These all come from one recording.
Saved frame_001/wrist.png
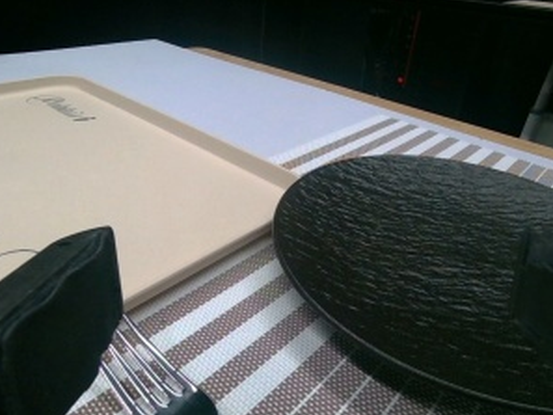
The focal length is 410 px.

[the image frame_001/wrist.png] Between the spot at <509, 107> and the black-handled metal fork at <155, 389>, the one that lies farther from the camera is the spot at <509, 107>.
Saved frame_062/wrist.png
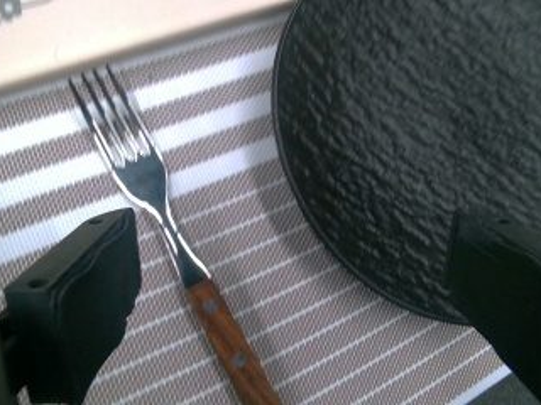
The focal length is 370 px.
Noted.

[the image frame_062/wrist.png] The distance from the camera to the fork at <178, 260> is 169 mm.
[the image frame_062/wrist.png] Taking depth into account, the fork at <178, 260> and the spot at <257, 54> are 114 mm apart.
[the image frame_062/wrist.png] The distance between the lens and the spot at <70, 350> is 64 mm.
